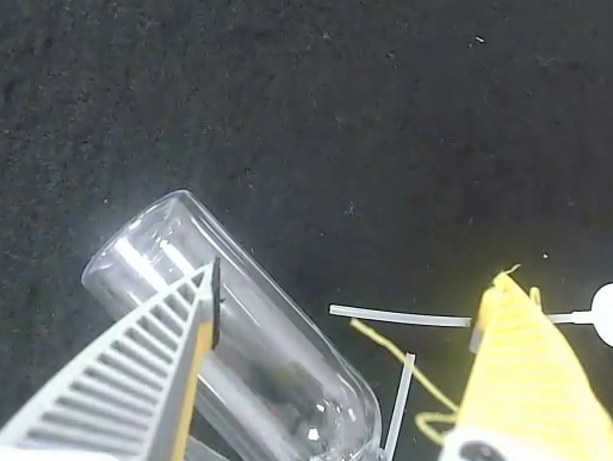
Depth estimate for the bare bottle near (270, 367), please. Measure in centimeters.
15.1
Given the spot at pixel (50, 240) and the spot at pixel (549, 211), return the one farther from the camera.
spot at pixel (549, 211)
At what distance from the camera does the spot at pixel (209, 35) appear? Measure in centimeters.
21.4
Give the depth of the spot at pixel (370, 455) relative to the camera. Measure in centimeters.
15.1
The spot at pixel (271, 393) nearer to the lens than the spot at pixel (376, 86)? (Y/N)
Y
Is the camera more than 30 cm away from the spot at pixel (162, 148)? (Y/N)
N
